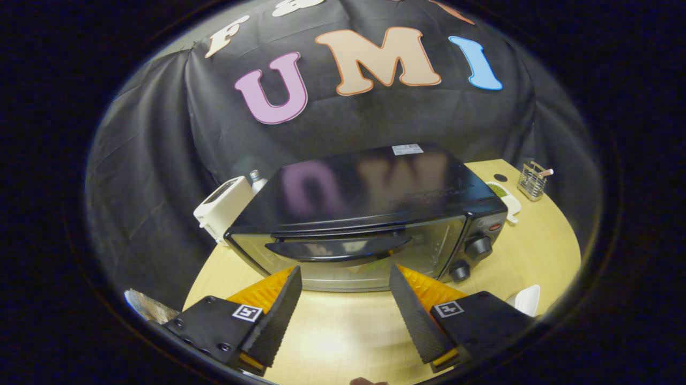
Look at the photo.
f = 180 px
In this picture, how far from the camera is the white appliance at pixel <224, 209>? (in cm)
about 37.3cm

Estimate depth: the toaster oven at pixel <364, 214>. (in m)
about 0.148m

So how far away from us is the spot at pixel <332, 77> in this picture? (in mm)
about 438mm

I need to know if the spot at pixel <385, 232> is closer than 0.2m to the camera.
yep

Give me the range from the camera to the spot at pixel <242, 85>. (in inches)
about 18.0in

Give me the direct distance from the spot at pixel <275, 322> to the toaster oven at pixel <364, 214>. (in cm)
about 11.6cm

